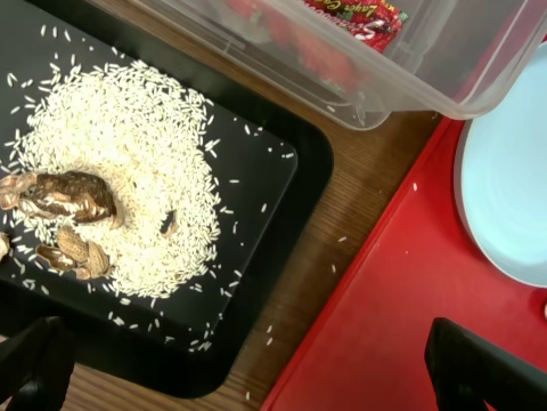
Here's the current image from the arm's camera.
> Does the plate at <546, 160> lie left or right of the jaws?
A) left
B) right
B
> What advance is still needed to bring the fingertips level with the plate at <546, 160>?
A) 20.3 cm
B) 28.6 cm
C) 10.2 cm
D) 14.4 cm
A
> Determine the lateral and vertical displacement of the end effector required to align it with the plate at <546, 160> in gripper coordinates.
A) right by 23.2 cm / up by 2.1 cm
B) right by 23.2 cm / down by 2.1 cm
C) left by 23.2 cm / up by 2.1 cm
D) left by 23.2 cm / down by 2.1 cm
B
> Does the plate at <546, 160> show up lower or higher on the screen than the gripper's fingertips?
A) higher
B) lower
A
